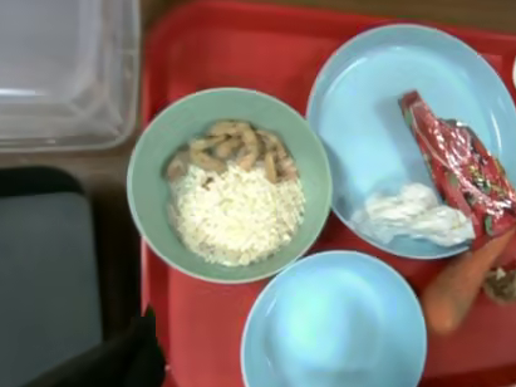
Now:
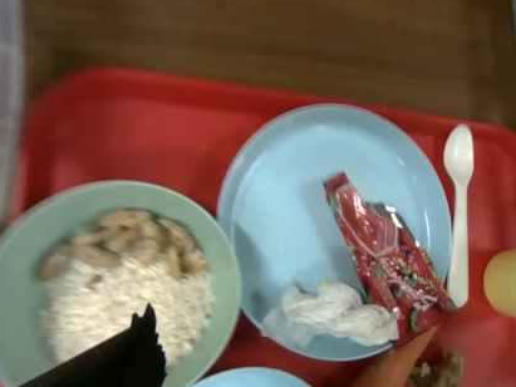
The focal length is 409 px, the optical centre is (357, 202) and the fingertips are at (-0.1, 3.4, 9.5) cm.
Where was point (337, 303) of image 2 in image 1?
[416, 201]
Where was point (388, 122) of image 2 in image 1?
[457, 40]
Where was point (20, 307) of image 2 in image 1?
[154, 201]
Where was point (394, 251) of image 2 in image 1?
[467, 161]
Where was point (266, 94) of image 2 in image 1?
[341, 18]
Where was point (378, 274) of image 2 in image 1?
[452, 183]
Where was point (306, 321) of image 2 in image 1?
[389, 216]
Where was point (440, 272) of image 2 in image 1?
[513, 181]
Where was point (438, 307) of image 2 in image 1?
[512, 212]
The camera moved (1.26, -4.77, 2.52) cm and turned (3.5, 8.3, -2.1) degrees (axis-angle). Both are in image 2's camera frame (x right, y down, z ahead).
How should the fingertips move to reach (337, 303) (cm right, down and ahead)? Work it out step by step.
Same point in image 1: (416, 201)
Lens distortion: small
Without the rotation = (416, 201) rotated by (-3.5, -8.3, 2.1) degrees = (356, 227)
Shift in y = 227 − 303 = -76 px
Pixels from centre = 227 − 202 = 25 px
Depth = (focal length × move down − pixels from centre × move ahead) / shift = (409 × (-4.77) − 25 × 2.52) / (-76) = (-1950.93 − 63) / (-76) = -2013.93 / (-76) = 26.5 cm
Right of the camera = (x − centre x) × depth / focal length = (337 − 357) × 26.5 / 409 = -1.3 cm
Down from the camera = (y − centre y) × depth / focal length = (303 − 202) × 26.5 / 409 = 6.5 cm
Offset = (right, down, depth) − fingertips = (-1.3, 6.5, 26.5) − (-0.1, 3.4, 9.5) = (-1.2, 3.1, 17.0) cm
Is that point where the fingertips would close? no
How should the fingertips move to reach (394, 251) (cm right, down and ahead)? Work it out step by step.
Same point in image 1: (467, 161)
Lens distortion: small
Without the rotation = (467, 161) rotated by (-3.5, -8.3, 2.1) degrees = (406, 190)
Shift in y = 190 − 251 = -61 px
Pixels from centre = 190 − 202 = -12 px
Depth = (focal length × move down − pixels from centre × move ahead) / shift = (409 × (-4.77) − (-12) × 2.52) / (-61) = (-1950.93 − (-30.24)) / (-61) = -1920.69 / (-61) = 31.5 cm
Right of the camera = (x − centre x) × depth / focal length = (394 − 357) × 31.5 / 409 = 2.8 cm
Down from the camera = (y − centre y) × depth / focal length = (251 − 202) × 31.5 / 409 = 3.8 cm
Offset = (right, down, depth) − fingertips = (2.8, 3.8, 31.5) − (-0.1, 3.4, 9.5) = (2.9, 0.4, 22.0) cm
Is that point where the fingertips would close? no
